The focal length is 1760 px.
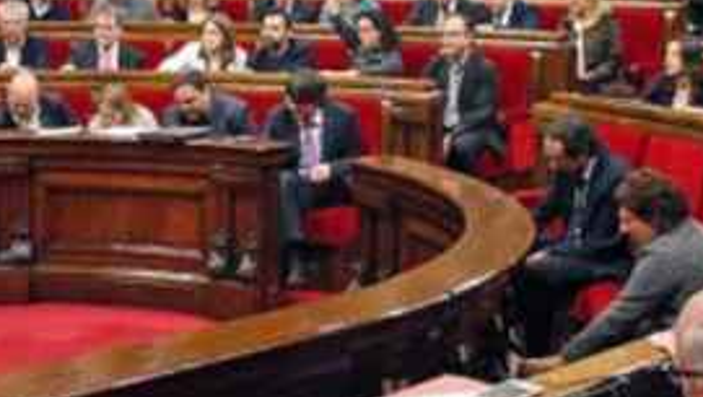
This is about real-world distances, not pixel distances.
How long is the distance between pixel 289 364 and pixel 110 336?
357 cm

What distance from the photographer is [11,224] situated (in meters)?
7.70

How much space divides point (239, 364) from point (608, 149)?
371 cm

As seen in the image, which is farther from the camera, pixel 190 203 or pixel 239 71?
pixel 239 71

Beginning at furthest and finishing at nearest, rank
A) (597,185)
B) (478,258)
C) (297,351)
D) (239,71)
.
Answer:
(239,71) → (597,185) → (478,258) → (297,351)

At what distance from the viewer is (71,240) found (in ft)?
25.4

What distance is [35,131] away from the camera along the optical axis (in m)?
7.71

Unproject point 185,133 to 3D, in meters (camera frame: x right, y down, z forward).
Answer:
(-0.71, -0.28, 7.50)

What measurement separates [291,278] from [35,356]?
4.79ft

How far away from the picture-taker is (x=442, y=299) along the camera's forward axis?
13.6 ft

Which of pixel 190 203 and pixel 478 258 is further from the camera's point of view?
pixel 190 203

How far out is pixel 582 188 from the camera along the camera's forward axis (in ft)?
21.0

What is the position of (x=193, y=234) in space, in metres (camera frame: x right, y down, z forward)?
(-0.68, 0.16, 7.61)

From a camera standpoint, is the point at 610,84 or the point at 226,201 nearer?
the point at 226,201

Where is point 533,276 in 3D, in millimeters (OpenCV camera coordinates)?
(659, 283, 6437)

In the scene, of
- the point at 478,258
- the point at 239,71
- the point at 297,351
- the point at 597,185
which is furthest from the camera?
the point at 239,71

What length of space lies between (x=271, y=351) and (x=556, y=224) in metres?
3.63

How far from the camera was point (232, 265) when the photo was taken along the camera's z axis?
7.47 meters

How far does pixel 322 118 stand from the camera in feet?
25.7

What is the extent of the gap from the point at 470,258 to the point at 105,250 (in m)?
3.36

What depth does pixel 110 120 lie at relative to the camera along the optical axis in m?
7.83

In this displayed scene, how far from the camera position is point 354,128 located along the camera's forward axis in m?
7.90

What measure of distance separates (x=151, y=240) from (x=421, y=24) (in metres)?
4.18
